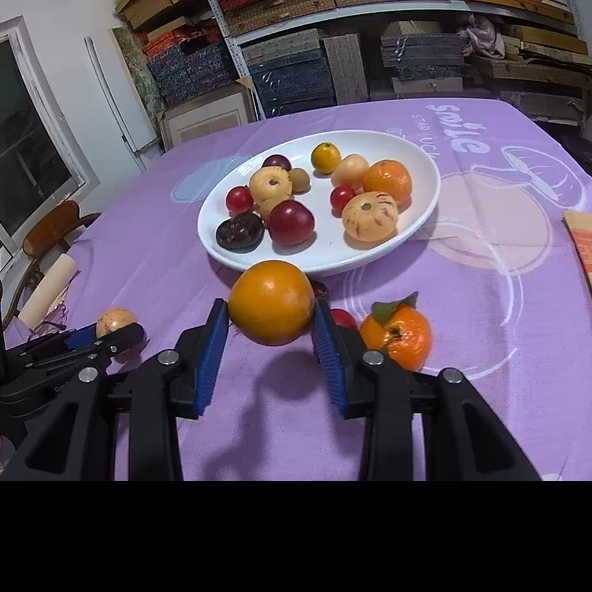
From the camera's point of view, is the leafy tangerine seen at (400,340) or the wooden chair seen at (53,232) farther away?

the wooden chair

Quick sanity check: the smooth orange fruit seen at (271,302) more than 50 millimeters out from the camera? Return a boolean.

true

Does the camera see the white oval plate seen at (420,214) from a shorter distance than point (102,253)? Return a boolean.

true

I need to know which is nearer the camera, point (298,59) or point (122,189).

point (298,59)

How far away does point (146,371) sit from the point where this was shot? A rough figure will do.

62 millimeters

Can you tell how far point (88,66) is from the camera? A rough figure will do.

920 millimeters

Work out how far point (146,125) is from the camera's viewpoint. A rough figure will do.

1371 millimeters

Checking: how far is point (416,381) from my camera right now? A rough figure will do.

70 millimeters

